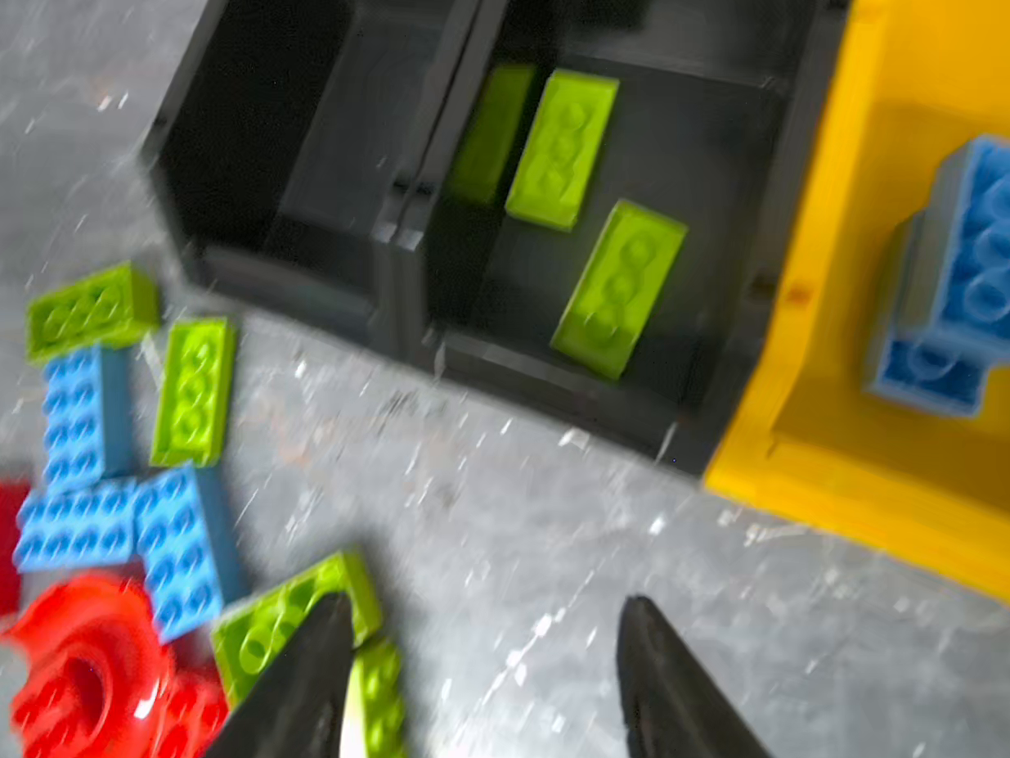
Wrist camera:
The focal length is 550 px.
Suppose the picture is shown in a mirror. Does the small lime green brick at (103,310) then appear on the right?
yes
If the left and right halves of the photo were swapped, would the small lime green brick at (103,310) end up in the right half?
yes
When the blue brick at (87,378) is dragged toward the photo's centre, which side of it trails, right or left?
left
